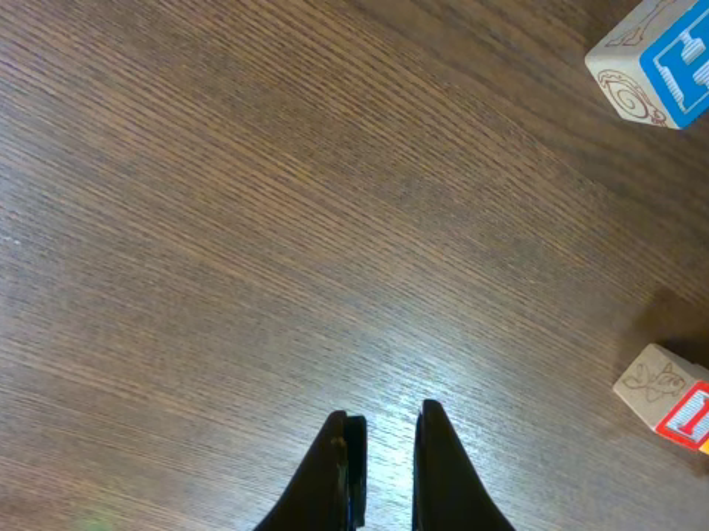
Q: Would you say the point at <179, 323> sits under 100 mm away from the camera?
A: no
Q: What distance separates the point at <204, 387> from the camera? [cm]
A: Looks like 20.2 cm.
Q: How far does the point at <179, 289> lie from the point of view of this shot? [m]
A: The point at <179, 289> sits about 0.184 m away.
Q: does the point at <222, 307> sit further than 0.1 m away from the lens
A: yes
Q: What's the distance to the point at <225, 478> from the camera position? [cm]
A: Approximately 22.1 cm.
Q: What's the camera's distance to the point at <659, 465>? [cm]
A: Close to 25.2 cm.
